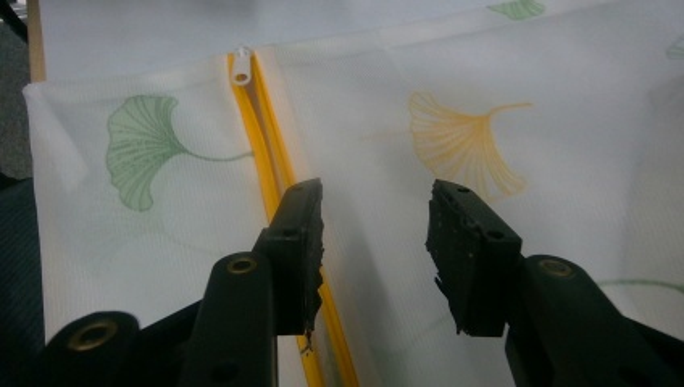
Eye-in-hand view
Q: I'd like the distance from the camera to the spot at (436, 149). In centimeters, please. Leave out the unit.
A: 16.0
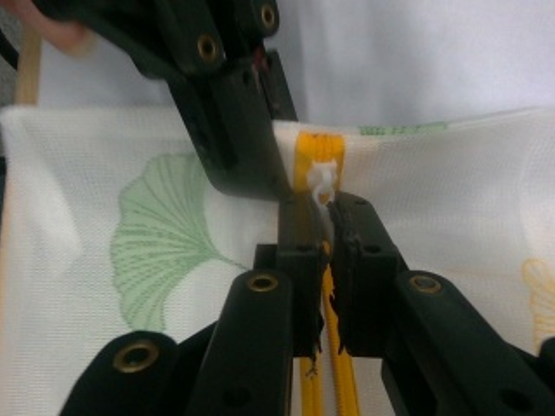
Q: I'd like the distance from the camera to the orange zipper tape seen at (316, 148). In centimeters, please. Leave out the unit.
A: 10.2
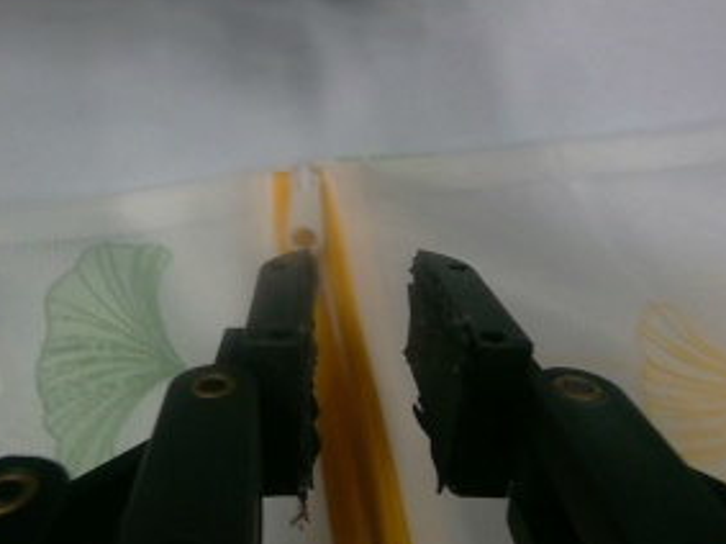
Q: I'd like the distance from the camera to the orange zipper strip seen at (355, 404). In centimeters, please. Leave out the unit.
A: 10.6
